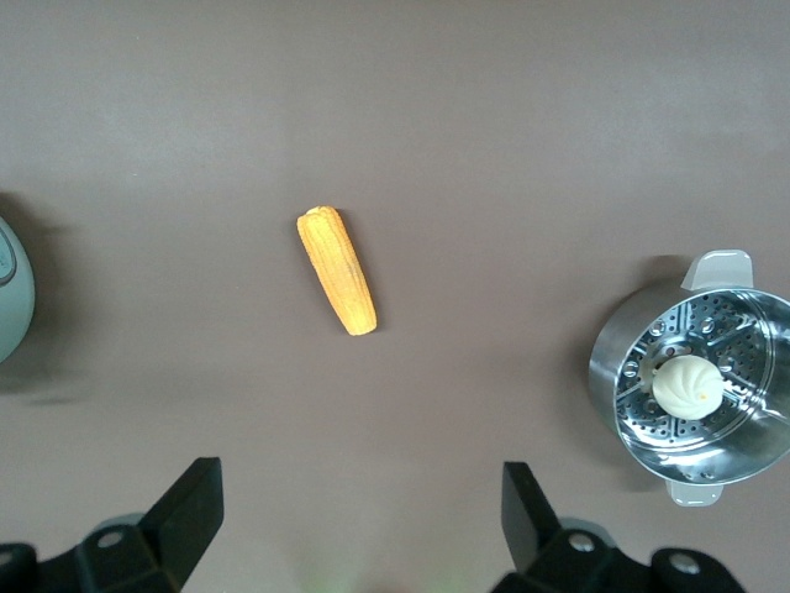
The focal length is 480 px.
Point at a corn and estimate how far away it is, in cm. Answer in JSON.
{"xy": [322, 231], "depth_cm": 52.8}
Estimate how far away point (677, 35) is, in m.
0.518
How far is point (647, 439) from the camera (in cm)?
62.1
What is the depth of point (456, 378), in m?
0.610
